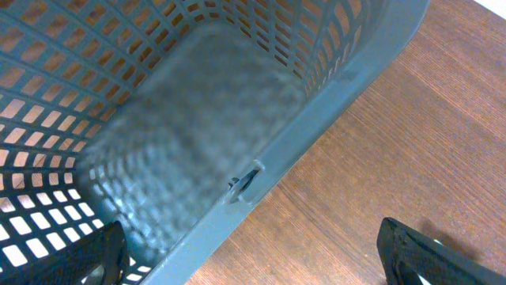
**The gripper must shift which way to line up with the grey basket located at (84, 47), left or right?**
Hmm, left.

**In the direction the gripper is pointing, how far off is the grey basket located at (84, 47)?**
About 25.5 centimeters.

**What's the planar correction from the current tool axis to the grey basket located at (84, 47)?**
Shift 20.4 centimeters left and 4.0 centimeters up.

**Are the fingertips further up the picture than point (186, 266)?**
Yes.

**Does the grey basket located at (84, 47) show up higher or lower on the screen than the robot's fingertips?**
The grey basket located at (84, 47) is higher in the shot.

